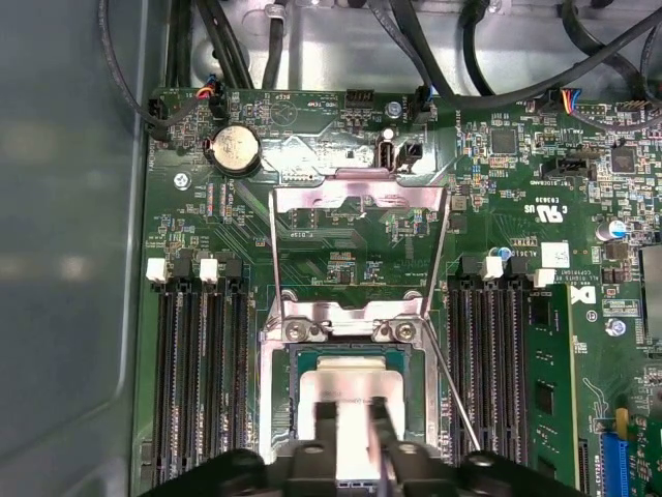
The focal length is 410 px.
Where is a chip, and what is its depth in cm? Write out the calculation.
Location: (622, 154)
Opposite edges: (623, 147), (623, 173)
Size in pixels = 173 - 147 = 26 px
True size ≈ 1.3 cm
Distance = focal length * true size / size in pixels = 410 * 1.3 / 26 = 20.5 cm
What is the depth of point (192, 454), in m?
0.17
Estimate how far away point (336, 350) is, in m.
0.17
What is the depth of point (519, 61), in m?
0.21
